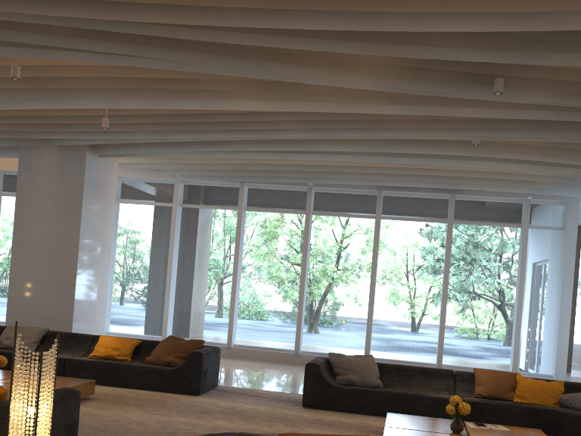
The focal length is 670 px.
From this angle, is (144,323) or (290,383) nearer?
(290,383)

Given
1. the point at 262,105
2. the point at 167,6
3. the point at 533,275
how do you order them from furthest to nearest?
the point at 533,275 > the point at 262,105 > the point at 167,6

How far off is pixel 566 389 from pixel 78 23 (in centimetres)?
696

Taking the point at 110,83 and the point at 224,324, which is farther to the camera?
the point at 224,324

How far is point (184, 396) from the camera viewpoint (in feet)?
27.4

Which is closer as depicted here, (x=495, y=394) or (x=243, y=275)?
(x=495, y=394)

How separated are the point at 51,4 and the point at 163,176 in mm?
8470

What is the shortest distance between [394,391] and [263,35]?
4.55 meters

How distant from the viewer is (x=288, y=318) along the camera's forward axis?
526 inches

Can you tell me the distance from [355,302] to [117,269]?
16.5 ft

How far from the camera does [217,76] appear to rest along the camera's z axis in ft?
25.2

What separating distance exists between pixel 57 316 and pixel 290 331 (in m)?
4.46

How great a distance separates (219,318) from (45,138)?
502cm

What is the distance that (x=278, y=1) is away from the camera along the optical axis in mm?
5208

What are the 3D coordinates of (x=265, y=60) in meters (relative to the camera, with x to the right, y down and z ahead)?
(-0.23, -1.45, 6.40)

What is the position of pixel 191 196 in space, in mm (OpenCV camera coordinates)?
(-2041, -436, 13986)

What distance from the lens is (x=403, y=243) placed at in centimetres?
1313

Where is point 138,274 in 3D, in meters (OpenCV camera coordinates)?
(-3.17, 1.18, 13.99)

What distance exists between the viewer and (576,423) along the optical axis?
7.36 m

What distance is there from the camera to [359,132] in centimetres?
872

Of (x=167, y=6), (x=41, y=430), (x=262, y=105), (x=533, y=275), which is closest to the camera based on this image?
(x=41, y=430)

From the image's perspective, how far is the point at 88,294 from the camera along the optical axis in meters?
11.8

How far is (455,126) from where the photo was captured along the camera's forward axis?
8231 millimetres
